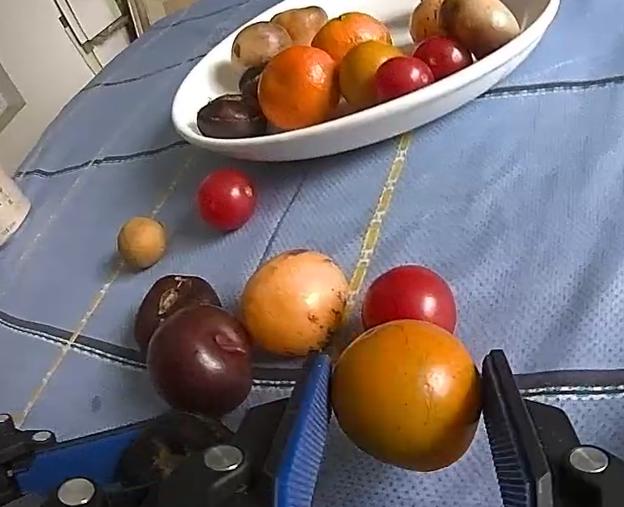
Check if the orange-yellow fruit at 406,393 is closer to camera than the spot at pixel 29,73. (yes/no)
Yes
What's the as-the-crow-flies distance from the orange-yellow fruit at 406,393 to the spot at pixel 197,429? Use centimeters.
7.8 centimeters
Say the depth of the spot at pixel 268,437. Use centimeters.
9.2 centimeters
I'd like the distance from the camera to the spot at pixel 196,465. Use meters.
0.081 meters
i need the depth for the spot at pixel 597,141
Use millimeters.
190 millimeters
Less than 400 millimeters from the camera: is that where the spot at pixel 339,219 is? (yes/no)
Yes
